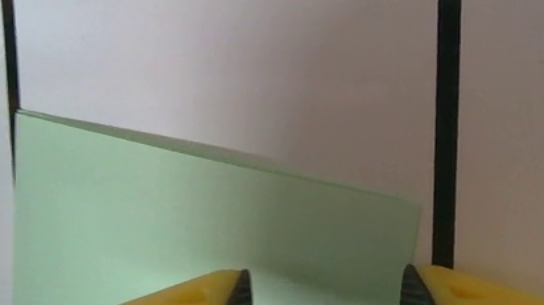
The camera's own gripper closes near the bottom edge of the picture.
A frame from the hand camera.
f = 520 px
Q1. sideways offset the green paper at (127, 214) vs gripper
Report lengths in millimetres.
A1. 45 mm left.

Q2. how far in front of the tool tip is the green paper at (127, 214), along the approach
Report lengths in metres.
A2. 0.025 m.

